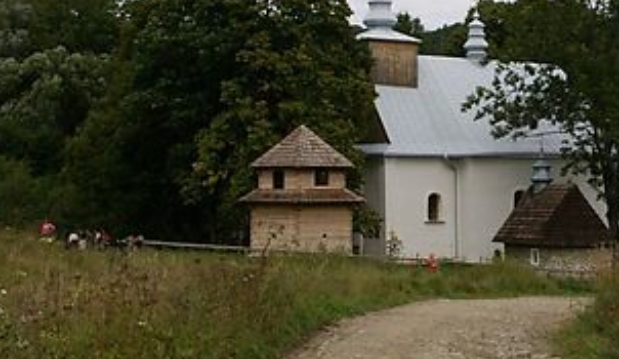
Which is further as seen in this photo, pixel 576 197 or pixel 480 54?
pixel 480 54

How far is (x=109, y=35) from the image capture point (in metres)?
64.6

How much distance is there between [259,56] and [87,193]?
8982 millimetres

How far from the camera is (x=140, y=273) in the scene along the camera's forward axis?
14646mm

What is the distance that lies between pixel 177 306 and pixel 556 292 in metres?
16.9

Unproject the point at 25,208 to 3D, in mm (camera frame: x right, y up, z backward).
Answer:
(-9146, -908, -41357)

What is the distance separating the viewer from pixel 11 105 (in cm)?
5697

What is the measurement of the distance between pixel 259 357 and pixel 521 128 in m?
28.7

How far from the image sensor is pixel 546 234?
38.8 m

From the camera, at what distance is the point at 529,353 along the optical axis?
1471cm

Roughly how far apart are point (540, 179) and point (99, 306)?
32.7m

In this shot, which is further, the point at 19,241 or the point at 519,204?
the point at 519,204

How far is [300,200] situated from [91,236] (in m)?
6.16

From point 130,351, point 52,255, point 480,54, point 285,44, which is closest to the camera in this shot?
point 130,351

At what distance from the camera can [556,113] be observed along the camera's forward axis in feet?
127

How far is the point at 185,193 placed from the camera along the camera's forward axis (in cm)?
3821

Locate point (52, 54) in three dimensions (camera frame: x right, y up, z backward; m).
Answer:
(-11.54, 5.66, -57.14)

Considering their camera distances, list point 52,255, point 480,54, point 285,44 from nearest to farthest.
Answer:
point 52,255, point 285,44, point 480,54

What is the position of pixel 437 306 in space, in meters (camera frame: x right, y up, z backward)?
(2.20, -2.19, -21.30)

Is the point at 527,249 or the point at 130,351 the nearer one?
the point at 130,351

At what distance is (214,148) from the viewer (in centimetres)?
3709

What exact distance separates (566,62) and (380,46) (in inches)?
381

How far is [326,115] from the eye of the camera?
123 feet
